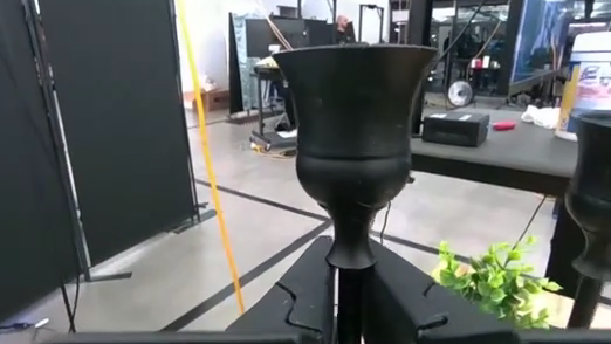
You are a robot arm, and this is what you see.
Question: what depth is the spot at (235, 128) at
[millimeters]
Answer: I'd estimate 5255 millimeters.

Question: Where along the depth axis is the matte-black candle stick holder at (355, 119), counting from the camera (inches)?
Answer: 3.2 inches from the camera.

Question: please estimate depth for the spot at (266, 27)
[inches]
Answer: It's 181.5 inches away.

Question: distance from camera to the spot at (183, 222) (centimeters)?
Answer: 258.4 centimeters from the camera.

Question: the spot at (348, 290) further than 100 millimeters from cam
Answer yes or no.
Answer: no

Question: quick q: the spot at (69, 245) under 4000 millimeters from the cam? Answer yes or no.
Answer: yes

